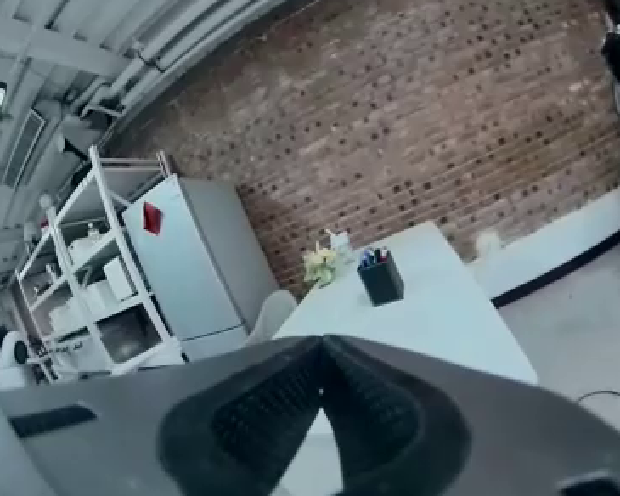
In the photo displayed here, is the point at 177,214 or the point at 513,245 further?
the point at 513,245

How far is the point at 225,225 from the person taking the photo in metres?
1.489

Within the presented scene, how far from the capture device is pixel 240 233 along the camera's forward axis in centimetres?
160.6

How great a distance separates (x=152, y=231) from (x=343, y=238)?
3.410ft

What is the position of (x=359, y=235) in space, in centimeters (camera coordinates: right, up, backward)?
(31.6, 7.8, -162.7)

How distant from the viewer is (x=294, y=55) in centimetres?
143.2

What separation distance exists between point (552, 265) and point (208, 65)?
2.892 m

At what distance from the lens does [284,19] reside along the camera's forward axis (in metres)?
1.379

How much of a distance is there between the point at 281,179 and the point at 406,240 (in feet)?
3.063

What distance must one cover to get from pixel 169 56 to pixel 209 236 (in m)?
1.387

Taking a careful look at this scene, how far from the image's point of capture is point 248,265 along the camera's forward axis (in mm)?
1574

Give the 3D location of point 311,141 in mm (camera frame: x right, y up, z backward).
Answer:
(7, 683, -1558)

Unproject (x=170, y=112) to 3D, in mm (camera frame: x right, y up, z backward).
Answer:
(-1186, 1085, -1813)

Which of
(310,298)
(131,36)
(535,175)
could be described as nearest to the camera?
(310,298)

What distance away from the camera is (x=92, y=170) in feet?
4.345

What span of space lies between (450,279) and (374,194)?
3.303 ft

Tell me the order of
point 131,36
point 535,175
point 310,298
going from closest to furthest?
point 310,298
point 535,175
point 131,36

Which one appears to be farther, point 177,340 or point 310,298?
point 177,340

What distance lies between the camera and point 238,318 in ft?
4.275

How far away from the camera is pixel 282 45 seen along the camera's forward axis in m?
1.434

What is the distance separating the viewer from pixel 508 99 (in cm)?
113.8

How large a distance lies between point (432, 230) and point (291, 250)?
3.174 ft
